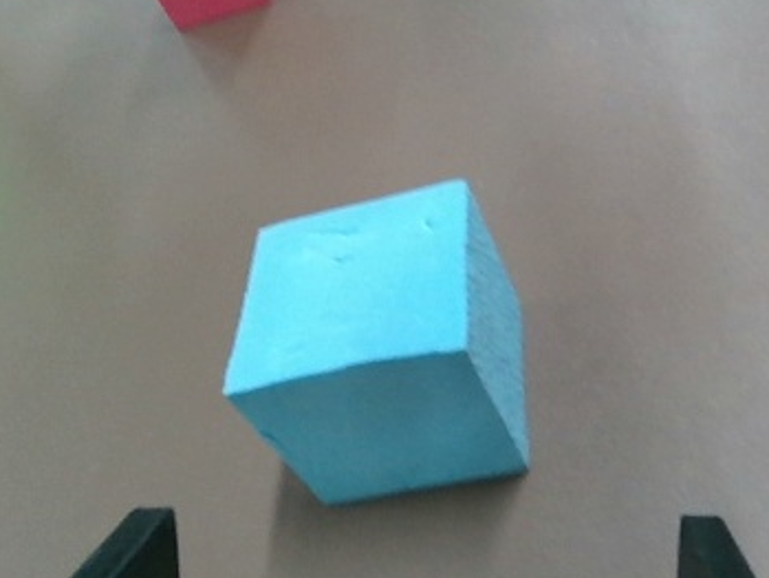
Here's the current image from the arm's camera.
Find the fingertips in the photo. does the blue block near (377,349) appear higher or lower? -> Higher
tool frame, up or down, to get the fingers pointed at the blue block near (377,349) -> Up
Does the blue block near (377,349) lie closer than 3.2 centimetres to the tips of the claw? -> No
